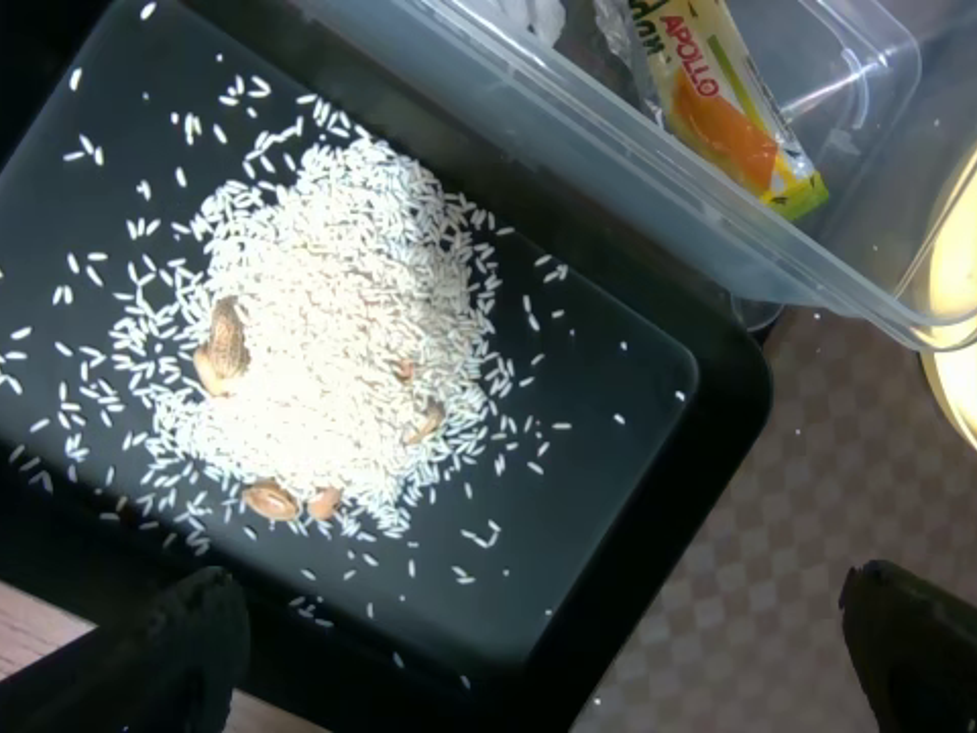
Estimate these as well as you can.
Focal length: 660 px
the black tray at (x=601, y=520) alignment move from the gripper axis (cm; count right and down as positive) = (+2.5, +10.0)
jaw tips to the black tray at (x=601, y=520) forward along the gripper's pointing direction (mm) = 142
